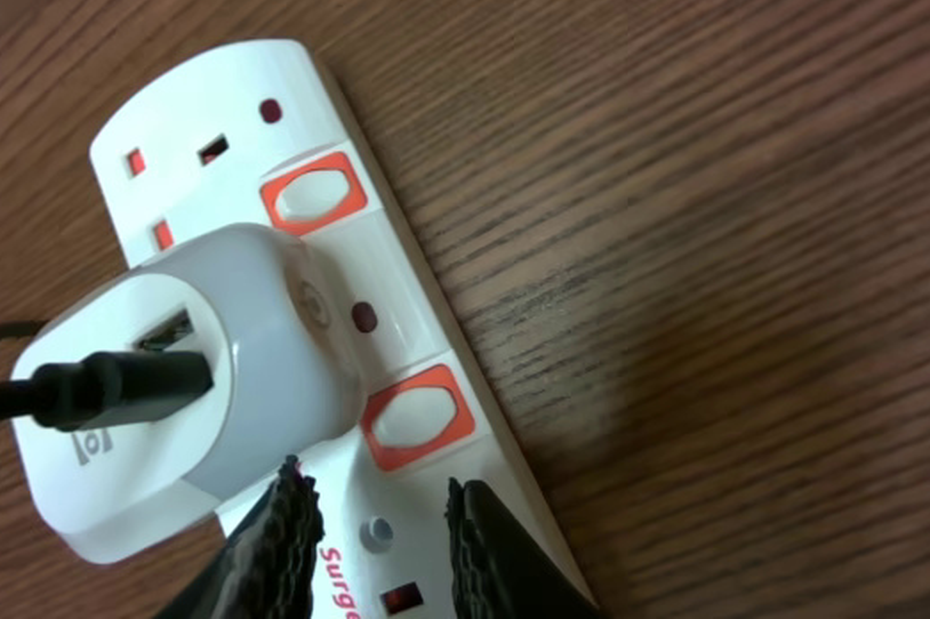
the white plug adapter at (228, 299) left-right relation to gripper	Left
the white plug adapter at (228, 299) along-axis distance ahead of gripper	1.5cm
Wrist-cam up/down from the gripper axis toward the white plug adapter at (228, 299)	Up
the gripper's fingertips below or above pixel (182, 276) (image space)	Below
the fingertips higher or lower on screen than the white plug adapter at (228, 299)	Lower
